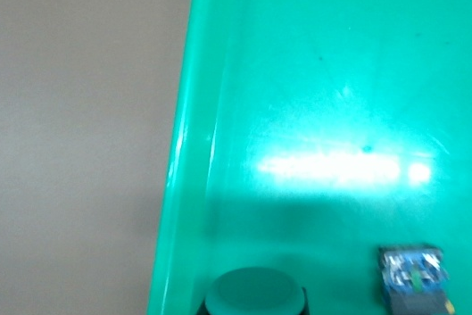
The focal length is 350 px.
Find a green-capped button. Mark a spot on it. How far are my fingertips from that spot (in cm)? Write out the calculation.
Where the fingertips would meet: at (258, 309), depth ≈ 16.4 cm
Green-capped button: at (254, 298), depth ≈ 12.9 cm
Forward = object depth - fingertip depth = 12.9 - 16.4 = -3.5 cm
Right of the fingertips ≈ 0.1 cm
Down from the fingertips ≈ -1.7 cm
Straight-line distance = √(forward² + right² + down²) = √((-3.5)² + 0.1² + (-1.7)²) = 3.9 cm
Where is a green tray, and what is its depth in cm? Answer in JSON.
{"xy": [365, 108], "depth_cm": 23.3}
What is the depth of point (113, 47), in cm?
25.1
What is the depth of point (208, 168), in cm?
24.1
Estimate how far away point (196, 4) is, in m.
0.216
